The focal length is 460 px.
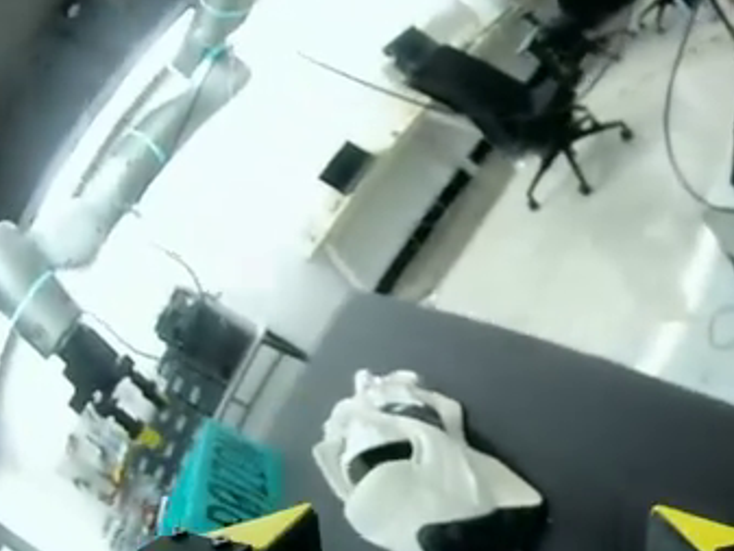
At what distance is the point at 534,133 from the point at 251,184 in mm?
1924

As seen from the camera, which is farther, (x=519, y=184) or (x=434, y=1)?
(x=434, y=1)

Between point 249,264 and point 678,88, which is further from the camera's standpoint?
point 249,264

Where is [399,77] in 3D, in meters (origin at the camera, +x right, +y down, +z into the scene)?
(0.176, -1.531, 3.335)

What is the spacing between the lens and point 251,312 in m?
3.160

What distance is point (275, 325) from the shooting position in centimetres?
319.8

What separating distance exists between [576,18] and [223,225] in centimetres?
299.7

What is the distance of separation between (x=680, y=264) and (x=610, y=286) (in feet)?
0.924

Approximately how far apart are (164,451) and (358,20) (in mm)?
3390

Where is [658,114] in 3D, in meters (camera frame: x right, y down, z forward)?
(1.336, -0.841, 1.805)

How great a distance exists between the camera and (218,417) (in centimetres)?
273.6

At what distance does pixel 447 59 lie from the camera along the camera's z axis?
1771mm

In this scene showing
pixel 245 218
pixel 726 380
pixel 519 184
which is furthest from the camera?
pixel 245 218

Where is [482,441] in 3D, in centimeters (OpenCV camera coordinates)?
(9.2, 13.6, 35.1)

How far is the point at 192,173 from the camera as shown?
303.5 cm

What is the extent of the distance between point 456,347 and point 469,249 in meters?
2.314

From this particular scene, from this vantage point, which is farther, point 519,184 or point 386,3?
point 386,3

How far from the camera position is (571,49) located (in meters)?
3.031

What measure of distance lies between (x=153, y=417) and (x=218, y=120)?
202.6cm

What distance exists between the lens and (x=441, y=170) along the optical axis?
3535 mm

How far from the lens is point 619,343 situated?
122.8 cm

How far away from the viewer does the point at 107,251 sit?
2.965 meters

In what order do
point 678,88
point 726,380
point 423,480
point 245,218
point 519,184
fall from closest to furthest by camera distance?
1. point 423,480
2. point 726,380
3. point 678,88
4. point 519,184
5. point 245,218
